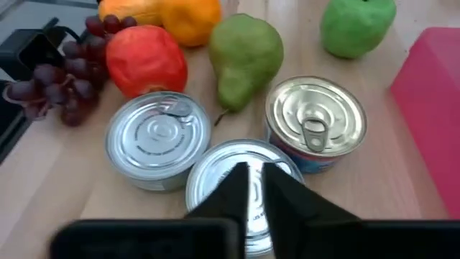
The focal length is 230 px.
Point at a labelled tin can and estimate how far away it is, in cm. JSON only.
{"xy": [159, 132], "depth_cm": 19.2}
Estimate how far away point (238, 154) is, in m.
0.183
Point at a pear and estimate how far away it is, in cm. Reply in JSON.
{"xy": [246, 55], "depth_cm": 21.6}
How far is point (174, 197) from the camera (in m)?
0.197
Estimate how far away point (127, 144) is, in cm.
18.3
